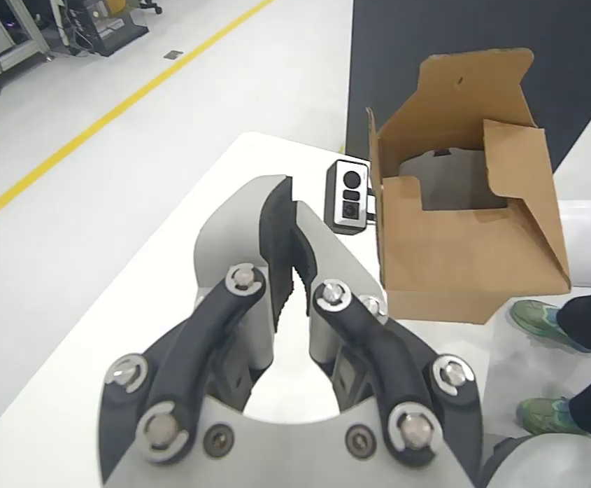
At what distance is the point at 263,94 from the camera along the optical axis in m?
1.994

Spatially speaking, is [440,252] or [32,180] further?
[32,180]

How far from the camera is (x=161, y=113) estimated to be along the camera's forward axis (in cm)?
196.1

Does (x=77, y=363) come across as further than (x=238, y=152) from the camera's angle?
No

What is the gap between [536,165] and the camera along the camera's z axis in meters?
0.150

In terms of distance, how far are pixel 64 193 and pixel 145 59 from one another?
1.361 m

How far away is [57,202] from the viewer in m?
1.616

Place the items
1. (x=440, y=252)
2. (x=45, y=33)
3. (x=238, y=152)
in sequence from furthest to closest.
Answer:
(x=45, y=33) → (x=238, y=152) → (x=440, y=252)

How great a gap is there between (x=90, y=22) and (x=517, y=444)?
331.3 cm

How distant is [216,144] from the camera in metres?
1.764

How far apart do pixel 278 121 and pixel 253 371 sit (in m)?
1.884

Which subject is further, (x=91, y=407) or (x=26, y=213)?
(x=26, y=213)

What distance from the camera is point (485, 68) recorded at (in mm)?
121

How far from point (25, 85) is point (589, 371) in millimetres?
3609

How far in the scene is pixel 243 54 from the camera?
2.302m

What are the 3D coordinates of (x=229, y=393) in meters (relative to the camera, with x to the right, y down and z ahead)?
(-0.016, 0.037, 0.086)

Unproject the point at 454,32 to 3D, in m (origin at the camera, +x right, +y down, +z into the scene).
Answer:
(0.448, -0.588, 0.864)

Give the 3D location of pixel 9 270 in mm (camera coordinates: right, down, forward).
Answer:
(-1243, 121, 1414)

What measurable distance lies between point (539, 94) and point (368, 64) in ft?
1.688

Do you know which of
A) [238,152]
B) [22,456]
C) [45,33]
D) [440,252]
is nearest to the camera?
[440,252]

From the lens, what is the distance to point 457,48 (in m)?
0.891

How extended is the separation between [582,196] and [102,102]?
274.5cm

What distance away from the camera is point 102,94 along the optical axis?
215.0 cm
